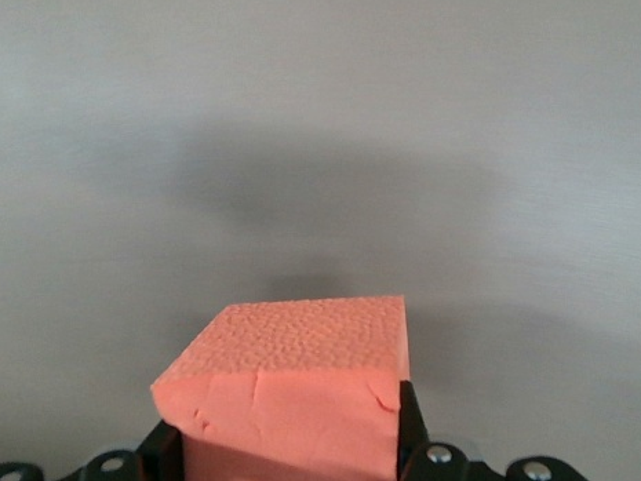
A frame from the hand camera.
I need the actual distance from point (x=623, y=361) to point (x=72, y=47), not the on-screen one. Report lengths in cm. A rough figure will do. Don't use digits.
thirty centimetres

Distance of point (x=55, y=265) from the lens, in cm? A rough figure will do. Don't use digits.
twenty-eight centimetres

Tell me the distance between the camera and point (x=72, y=47). Report lengths in cm. A rough figure will do. Don't use digits.
twenty-seven centimetres

